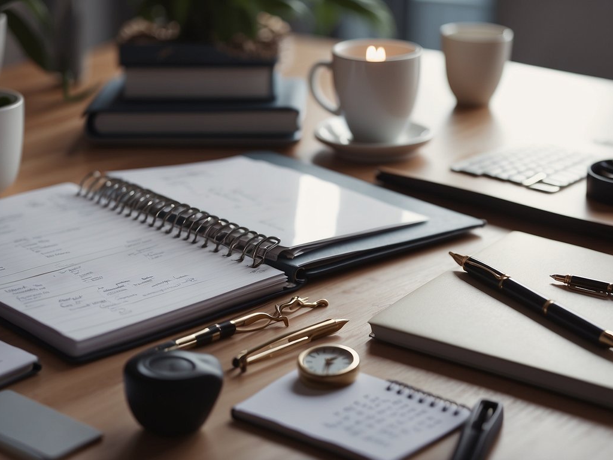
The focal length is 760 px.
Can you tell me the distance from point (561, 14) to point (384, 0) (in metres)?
0.72

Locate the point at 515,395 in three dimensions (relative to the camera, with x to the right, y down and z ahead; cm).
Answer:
(16, 13, 58)

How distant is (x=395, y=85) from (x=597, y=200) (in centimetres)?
33

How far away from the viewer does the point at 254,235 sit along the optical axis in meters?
0.80

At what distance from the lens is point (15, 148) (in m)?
0.97

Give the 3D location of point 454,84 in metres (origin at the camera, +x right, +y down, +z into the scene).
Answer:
(0.27, -0.27, 1.40)

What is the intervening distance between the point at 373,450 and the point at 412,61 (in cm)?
72

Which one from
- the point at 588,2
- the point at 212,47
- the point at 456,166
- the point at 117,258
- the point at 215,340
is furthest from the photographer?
the point at 588,2

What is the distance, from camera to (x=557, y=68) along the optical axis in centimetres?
277

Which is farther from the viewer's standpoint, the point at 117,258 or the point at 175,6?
the point at 175,6

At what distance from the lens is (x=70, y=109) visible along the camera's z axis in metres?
1.40

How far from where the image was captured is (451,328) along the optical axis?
64cm

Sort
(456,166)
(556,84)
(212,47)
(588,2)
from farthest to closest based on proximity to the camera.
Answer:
(588,2)
(556,84)
(212,47)
(456,166)

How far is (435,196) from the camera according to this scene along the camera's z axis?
39.9 inches

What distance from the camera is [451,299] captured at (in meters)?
0.69

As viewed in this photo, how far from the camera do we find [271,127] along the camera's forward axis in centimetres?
121

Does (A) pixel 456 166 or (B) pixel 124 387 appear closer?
(B) pixel 124 387

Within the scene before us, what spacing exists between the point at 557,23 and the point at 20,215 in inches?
91.2

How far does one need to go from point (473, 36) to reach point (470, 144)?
0.32 meters

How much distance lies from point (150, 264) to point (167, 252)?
0.04m

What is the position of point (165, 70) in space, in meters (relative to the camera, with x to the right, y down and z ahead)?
(-0.23, -0.26, 1.24)

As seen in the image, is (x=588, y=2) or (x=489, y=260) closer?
(x=489, y=260)

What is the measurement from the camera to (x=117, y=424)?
545 mm
